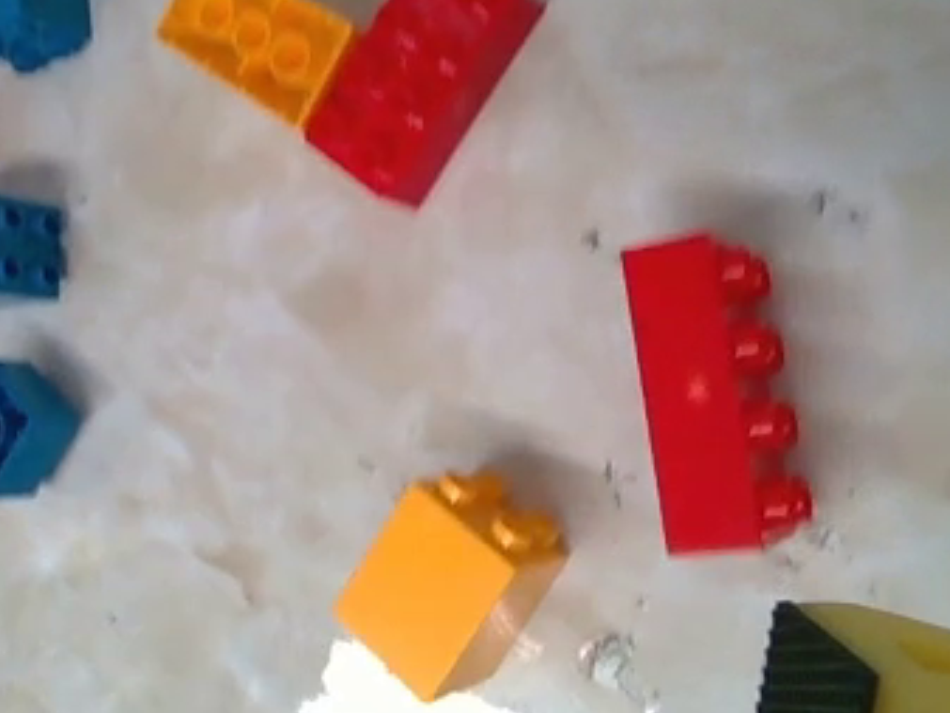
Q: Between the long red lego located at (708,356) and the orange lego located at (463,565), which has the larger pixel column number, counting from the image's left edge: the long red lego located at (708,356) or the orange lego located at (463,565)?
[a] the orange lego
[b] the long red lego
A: b
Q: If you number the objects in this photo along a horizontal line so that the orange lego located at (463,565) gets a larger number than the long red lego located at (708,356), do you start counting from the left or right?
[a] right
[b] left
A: a
